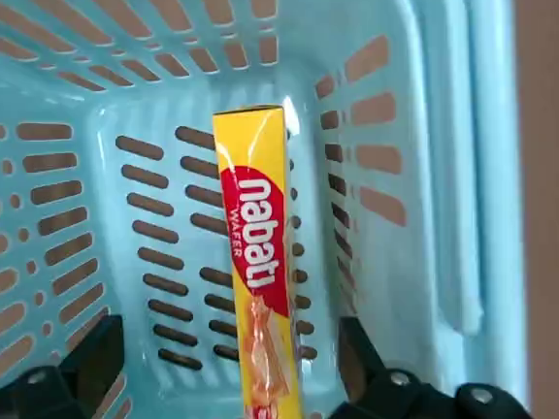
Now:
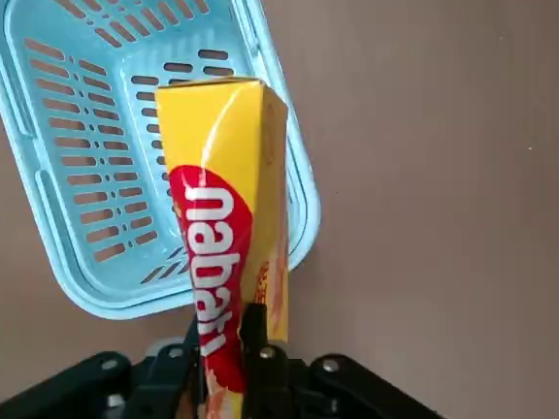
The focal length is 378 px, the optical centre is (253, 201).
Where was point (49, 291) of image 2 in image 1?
out of view
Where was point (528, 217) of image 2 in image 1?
out of view
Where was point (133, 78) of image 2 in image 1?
[119, 139]
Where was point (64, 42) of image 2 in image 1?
out of view
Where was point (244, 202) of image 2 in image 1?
moved
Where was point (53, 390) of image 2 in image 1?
on the gripper
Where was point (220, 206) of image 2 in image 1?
moved
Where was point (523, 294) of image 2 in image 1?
out of view
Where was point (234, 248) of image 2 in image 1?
moved
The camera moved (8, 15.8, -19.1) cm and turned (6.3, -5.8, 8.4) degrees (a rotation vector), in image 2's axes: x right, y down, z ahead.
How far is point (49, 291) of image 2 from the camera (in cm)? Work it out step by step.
In image 1: out of view, so can't triangulate
Estimated depth ~ 52.8 cm
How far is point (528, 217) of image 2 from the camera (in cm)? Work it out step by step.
In image 1: out of view, so can't triangulate
Estimated depth ~ 43.5 cm
